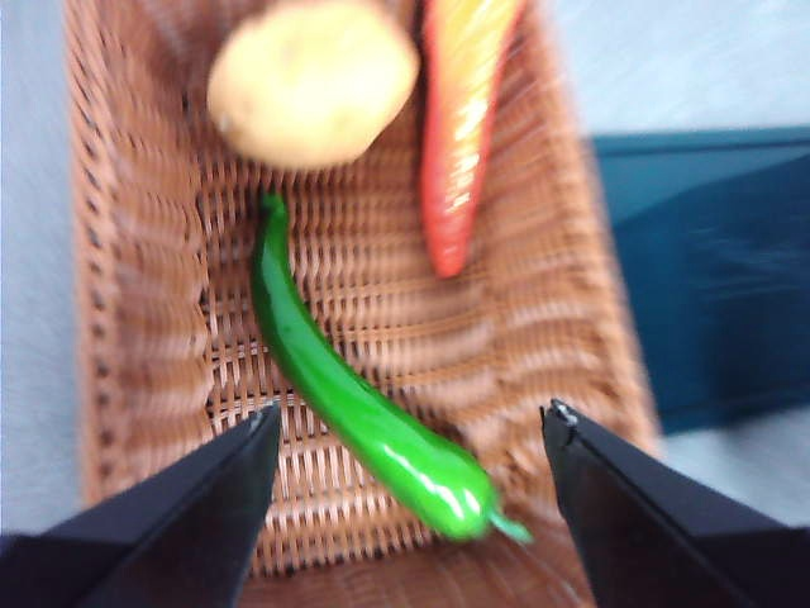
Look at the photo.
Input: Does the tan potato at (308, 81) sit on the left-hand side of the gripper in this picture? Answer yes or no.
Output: yes
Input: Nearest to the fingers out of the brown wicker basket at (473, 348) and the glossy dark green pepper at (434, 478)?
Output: the glossy dark green pepper
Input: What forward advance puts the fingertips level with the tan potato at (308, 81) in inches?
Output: 5.0 in
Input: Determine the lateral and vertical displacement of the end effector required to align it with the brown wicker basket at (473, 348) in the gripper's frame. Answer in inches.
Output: right by 1.0 in / down by 1.6 in
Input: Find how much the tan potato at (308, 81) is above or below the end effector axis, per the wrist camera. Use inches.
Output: up by 2.9 in
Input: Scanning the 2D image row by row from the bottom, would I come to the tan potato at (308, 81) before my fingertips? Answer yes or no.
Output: no
